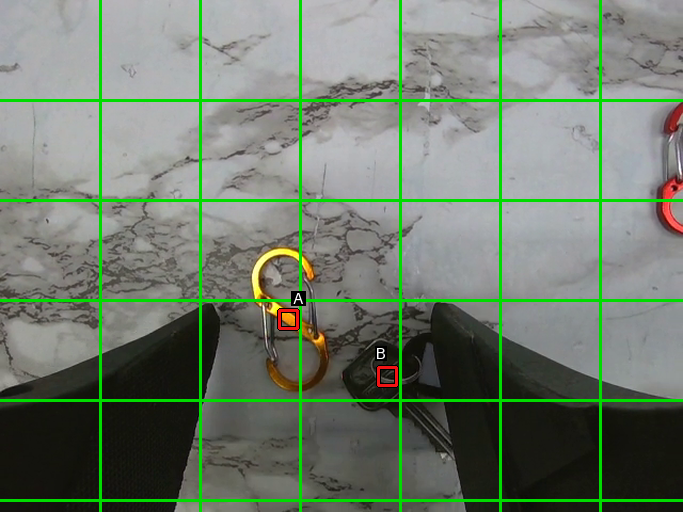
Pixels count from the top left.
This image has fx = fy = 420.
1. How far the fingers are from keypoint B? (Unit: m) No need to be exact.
around 0.03 m
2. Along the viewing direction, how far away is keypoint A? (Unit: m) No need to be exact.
around 0.15 m
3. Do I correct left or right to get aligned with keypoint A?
left
